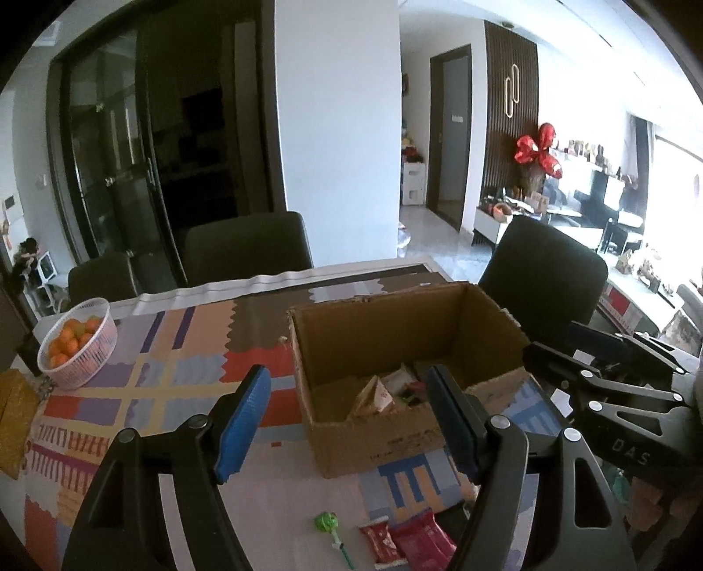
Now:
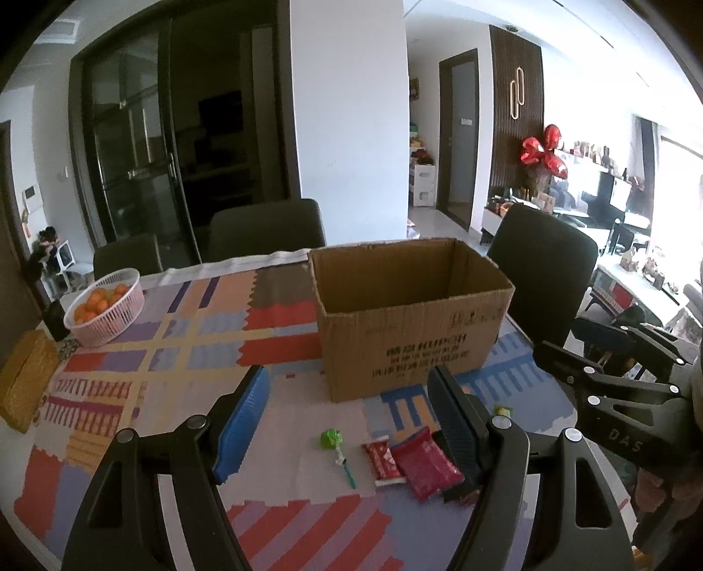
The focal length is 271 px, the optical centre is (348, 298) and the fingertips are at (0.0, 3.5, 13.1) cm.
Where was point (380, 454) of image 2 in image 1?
[379, 540]
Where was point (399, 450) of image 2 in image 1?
[399, 531]
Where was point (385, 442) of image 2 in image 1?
[384, 524]
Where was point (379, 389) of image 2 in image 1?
[376, 462]
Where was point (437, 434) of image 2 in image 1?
[441, 512]
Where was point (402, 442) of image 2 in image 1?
[403, 522]
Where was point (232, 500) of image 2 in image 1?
out of view
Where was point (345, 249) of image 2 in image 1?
[335, 304]
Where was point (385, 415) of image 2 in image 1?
[383, 491]
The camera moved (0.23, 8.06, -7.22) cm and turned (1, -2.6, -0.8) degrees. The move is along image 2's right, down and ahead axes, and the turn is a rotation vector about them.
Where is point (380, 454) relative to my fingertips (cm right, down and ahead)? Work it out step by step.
In image 1: (379, 540)
Lens distortion: too large to triangulate
Depth ≈ 25.9 cm
Right of the camera ≈ 3.5 cm
Down from the camera ≈ 17.1 cm
From the fingertips = (right, down, depth) - fingertips = (3.5, 17.1, 25.9) - (0.0, 3.5, 13.1) = (3.5, 13.6, 12.8) cm
Between the fingers? no
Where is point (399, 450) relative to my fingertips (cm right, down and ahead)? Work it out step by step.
In image 1: (399, 531)
Lens distortion: too large to triangulate
Depth ≈ 26.9 cm
Right of the camera ≈ 5.8 cm
Down from the camera ≈ 17.2 cm
From the fingertips = (right, down, depth) - fingertips = (5.8, 17.2, 26.9) - (0.0, 3.5, 13.1) = (5.8, 13.7, 13.8) cm
Between the fingers? no
